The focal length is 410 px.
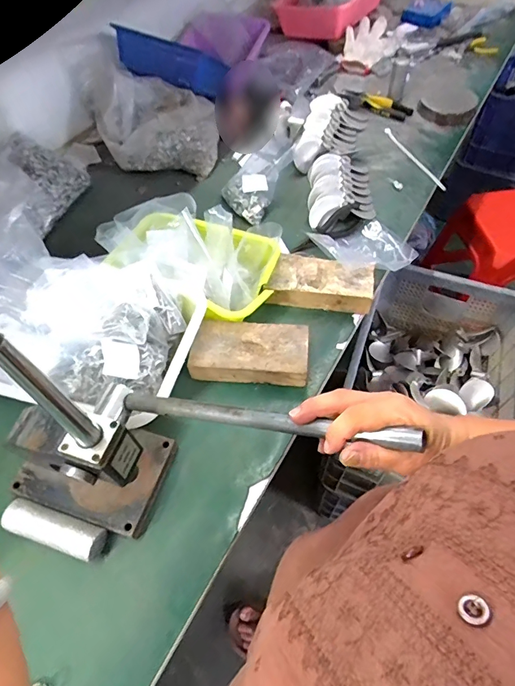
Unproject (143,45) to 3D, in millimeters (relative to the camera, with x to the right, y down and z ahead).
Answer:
(-260, -678, 944)

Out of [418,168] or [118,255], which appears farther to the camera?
[418,168]

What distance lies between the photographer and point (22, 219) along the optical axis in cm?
56.4

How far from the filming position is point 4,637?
0.21 meters

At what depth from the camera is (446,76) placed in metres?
1.03

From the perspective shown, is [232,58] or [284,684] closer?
[284,684]

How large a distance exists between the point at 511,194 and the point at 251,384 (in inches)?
42.25

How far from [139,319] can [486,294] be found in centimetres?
83.8

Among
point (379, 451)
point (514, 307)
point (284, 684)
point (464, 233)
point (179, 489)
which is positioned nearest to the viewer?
point (284, 684)

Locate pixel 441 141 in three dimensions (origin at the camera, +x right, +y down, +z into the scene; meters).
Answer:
(0.428, -0.469, 0.966)

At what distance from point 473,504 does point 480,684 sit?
0.272ft

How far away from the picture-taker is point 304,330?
0.64 m

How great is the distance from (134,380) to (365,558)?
1.348ft

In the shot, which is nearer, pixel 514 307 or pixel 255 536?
pixel 514 307

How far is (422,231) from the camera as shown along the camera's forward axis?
5.611 ft

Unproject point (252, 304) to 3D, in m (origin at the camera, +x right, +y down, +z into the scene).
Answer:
(-0.008, -0.063, 0.685)

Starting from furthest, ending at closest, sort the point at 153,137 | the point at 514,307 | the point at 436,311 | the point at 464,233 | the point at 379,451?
the point at 464,233 → the point at 436,311 → the point at 514,307 → the point at 153,137 → the point at 379,451

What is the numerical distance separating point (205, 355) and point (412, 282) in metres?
0.67

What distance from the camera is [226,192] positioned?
2.774 feet

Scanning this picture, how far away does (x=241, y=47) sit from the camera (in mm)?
1152

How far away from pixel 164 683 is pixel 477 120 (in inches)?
78.59

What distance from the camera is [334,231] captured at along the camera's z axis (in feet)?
2.67

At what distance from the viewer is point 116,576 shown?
0.51 metres
